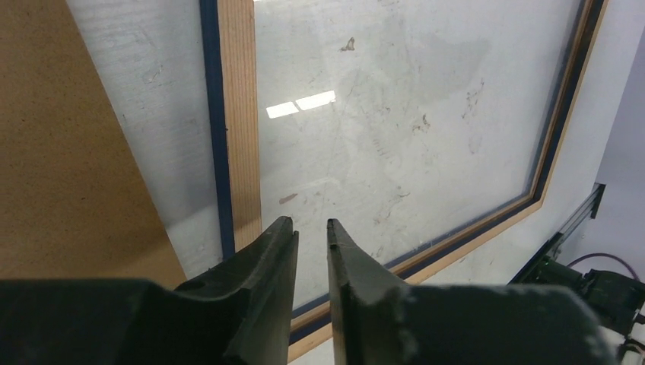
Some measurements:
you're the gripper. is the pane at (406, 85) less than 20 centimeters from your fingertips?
yes
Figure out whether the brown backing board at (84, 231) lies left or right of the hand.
left
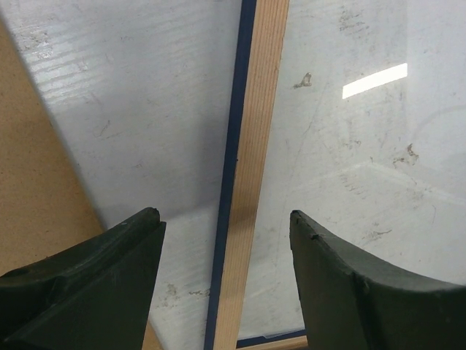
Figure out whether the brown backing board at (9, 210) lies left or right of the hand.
left
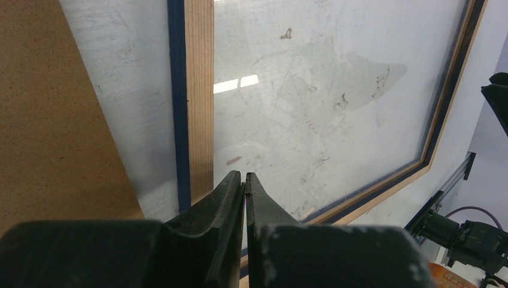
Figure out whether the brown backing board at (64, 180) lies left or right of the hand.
left
